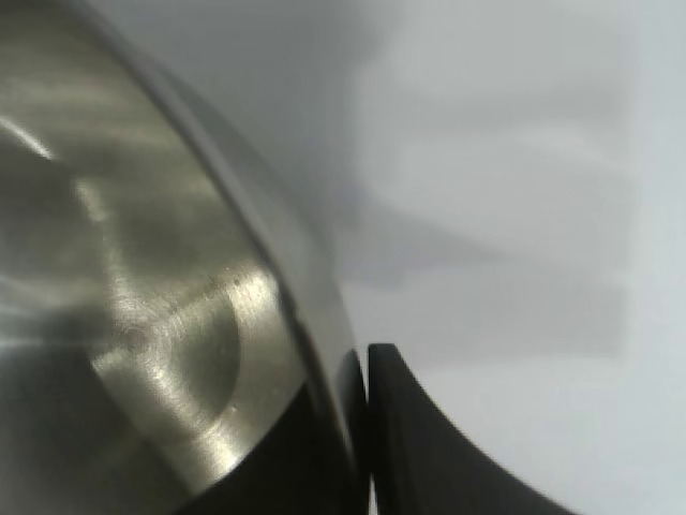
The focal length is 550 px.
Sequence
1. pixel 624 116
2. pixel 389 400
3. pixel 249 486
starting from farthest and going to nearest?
pixel 624 116
pixel 389 400
pixel 249 486

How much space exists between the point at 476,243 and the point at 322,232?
56 millimetres

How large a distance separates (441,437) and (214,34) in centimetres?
17.7

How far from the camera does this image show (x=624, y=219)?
172 millimetres

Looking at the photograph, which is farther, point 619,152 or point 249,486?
point 619,152

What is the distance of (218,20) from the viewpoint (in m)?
0.207

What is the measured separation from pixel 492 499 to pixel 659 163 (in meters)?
0.139

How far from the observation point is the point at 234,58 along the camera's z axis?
20.7cm

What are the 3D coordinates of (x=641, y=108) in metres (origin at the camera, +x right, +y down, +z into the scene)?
(0.089, -0.041, 0.167)

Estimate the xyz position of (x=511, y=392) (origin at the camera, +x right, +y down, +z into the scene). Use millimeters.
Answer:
(57, 50, 190)

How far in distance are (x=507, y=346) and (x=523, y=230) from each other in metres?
0.040

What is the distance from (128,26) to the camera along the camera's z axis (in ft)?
0.719

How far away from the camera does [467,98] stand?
182 millimetres

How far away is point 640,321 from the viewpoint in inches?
6.87

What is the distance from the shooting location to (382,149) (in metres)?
0.194

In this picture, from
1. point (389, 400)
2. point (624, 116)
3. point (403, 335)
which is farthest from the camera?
point (403, 335)

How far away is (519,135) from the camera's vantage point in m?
0.179

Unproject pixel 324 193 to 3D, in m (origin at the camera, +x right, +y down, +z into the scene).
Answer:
(-0.008, -0.019, 0.202)

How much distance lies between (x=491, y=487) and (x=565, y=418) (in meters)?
0.133

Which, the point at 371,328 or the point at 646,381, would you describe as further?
the point at 371,328

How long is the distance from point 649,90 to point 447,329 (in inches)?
3.86

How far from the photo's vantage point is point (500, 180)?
182 mm

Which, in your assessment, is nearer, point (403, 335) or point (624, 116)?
point (624, 116)
